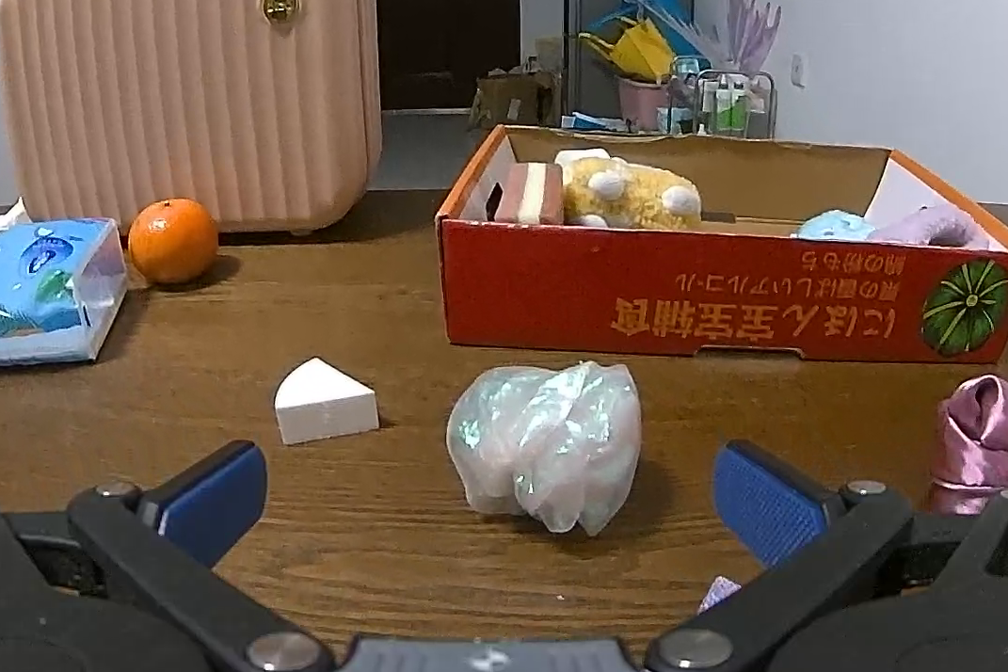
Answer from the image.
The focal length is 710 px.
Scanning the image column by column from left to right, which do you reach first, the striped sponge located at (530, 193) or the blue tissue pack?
the blue tissue pack

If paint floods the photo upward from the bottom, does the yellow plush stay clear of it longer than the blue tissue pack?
yes

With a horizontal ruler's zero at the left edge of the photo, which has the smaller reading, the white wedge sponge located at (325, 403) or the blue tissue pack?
the blue tissue pack

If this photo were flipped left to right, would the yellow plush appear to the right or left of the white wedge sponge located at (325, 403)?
left

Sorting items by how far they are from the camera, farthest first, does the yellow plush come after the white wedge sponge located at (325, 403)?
no

